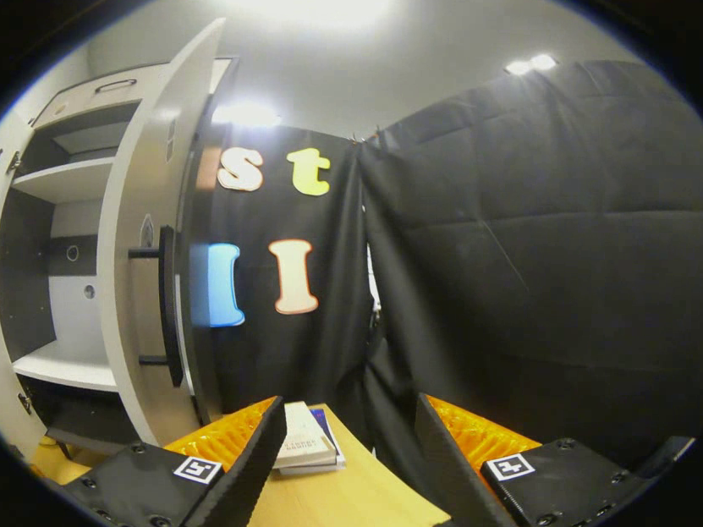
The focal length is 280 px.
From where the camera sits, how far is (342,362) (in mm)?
1018

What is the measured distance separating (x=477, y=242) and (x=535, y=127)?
0.41m

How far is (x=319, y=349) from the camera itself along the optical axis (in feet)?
3.29

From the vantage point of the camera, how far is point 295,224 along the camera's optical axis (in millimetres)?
1038

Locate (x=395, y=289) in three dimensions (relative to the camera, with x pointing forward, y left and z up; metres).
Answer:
(0.950, -0.159, -0.106)

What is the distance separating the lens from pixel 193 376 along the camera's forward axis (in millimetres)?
333

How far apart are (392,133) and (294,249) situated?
0.72 meters

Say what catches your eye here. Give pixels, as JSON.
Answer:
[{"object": "table", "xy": [331, 508]}]

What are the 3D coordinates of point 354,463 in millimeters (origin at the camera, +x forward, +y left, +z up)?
(515, -11, -588)

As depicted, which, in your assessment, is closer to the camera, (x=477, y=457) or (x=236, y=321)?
(x=477, y=457)

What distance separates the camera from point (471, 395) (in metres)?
0.60

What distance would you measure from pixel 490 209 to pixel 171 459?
0.74 metres

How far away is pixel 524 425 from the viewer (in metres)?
0.44

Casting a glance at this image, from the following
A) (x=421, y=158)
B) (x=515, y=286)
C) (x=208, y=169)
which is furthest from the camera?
(x=421, y=158)

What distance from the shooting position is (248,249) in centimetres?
90.4

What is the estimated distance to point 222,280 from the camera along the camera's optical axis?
778mm

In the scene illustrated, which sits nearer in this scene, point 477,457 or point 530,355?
point 477,457

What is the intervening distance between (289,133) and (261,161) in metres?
0.26
